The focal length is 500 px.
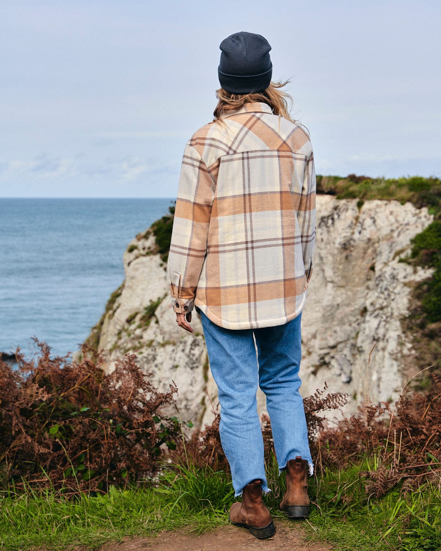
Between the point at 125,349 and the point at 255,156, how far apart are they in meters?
9.92

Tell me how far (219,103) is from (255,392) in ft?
5.38

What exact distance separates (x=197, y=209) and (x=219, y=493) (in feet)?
5.80

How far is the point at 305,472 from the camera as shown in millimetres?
2820

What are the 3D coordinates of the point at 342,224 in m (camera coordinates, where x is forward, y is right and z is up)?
(12.05, 2.96, 1.24)

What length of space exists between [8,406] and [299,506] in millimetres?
2164

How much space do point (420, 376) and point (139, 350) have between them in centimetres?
630

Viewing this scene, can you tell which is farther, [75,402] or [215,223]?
[75,402]

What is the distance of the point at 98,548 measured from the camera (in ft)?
9.09

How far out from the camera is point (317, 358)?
37.5 ft

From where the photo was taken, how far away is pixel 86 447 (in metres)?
3.69

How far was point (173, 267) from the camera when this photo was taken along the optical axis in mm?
2697

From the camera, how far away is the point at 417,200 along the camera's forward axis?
11367mm

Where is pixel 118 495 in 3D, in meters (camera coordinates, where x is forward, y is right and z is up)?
(3.27, -0.67, -1.45)

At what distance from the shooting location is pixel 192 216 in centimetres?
263

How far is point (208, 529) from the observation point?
2793mm

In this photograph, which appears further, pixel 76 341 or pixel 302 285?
pixel 76 341

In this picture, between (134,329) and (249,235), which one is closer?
(249,235)

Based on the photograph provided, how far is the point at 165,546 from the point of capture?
270 cm

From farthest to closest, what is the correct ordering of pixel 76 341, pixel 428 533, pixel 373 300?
pixel 76 341 > pixel 373 300 > pixel 428 533

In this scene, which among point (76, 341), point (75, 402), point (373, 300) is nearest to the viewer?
point (75, 402)

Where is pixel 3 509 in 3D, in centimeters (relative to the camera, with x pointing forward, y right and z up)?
(316, -138, -149)

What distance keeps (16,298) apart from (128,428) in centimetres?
3901
